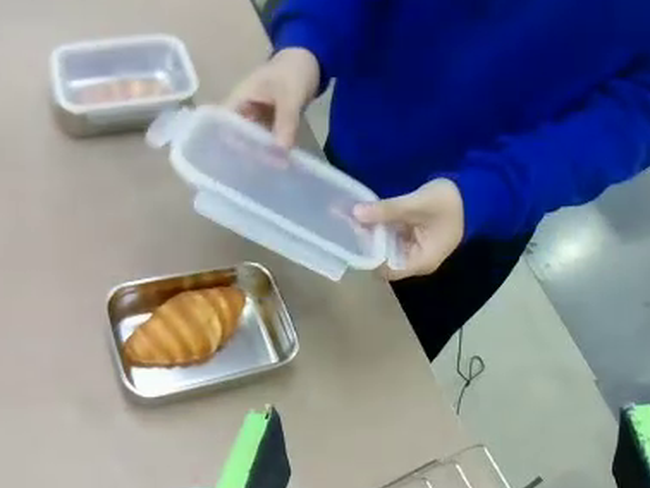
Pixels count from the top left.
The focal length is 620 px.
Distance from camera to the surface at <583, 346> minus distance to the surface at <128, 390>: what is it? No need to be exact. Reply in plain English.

The front-to-back separation from the surface at <128, 390> back to the surface at <583, 346> is 135 cm.

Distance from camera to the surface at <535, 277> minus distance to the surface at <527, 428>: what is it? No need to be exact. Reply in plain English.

The front-to-back separation from the surface at <527, 428> back to the surface at <535, 277> is 38 cm.

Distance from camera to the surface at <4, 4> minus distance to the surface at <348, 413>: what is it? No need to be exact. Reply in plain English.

The front-to-back separation from the surface at <348, 413> back to the surface at <4, 4> is 21 cm.

